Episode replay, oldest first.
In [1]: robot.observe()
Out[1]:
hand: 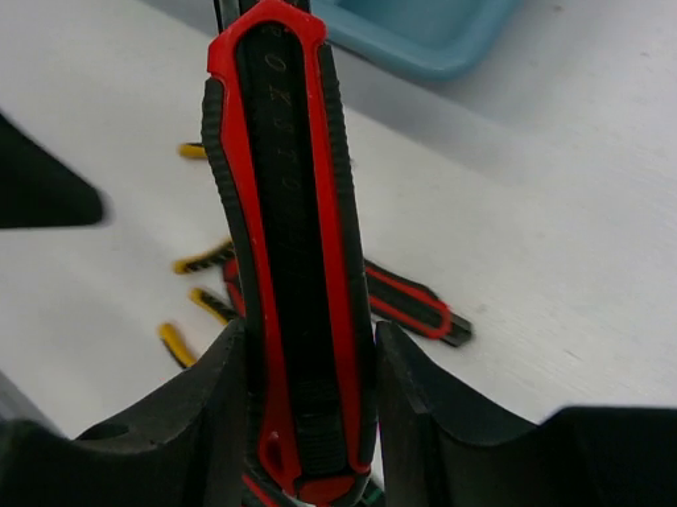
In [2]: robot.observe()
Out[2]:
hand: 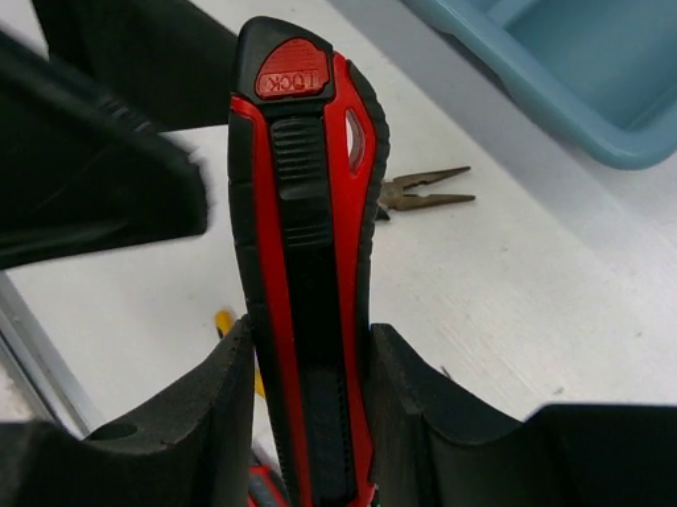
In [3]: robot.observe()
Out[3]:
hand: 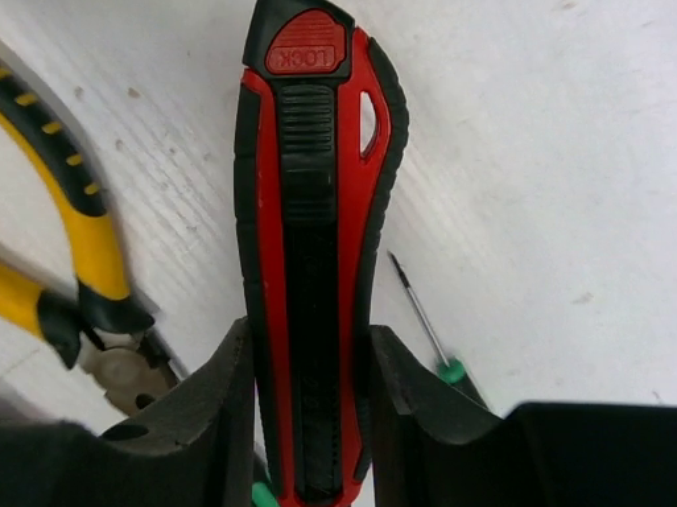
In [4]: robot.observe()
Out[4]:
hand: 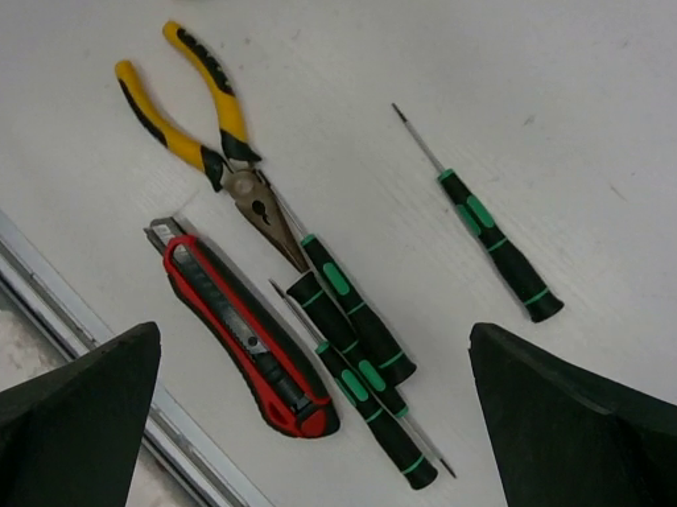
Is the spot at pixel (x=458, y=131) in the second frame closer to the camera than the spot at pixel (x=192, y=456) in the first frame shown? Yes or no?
no
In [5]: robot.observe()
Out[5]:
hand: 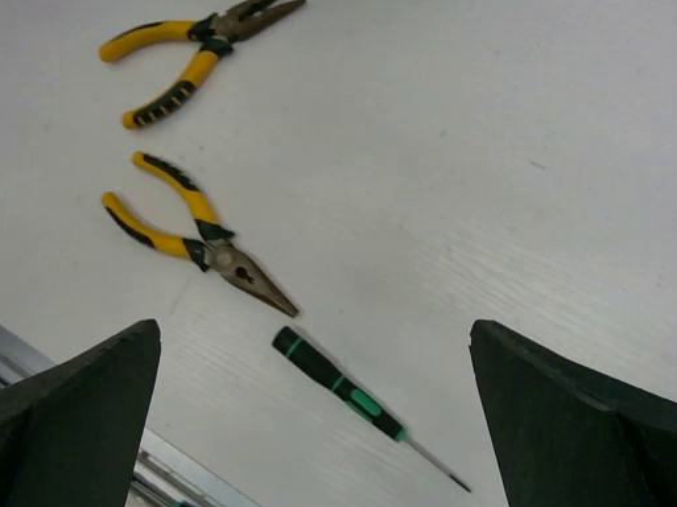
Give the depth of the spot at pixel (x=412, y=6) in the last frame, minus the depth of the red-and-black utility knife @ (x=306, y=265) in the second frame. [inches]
9.2 inches
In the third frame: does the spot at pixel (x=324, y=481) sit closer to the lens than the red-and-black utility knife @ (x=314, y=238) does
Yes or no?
no
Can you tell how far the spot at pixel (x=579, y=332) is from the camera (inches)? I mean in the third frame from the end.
~7.8 inches
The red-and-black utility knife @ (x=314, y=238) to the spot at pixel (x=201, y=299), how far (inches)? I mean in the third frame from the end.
~3.1 inches
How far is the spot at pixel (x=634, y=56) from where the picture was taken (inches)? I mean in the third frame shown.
~6.5 inches
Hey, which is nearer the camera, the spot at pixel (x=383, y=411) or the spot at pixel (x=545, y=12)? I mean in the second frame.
the spot at pixel (x=383, y=411)
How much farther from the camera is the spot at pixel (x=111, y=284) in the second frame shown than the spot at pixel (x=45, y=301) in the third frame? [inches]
9.6 inches
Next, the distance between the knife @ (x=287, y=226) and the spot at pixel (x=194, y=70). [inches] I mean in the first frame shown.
~15.0 inches
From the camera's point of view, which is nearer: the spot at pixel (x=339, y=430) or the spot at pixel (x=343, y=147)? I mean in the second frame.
the spot at pixel (x=343, y=147)
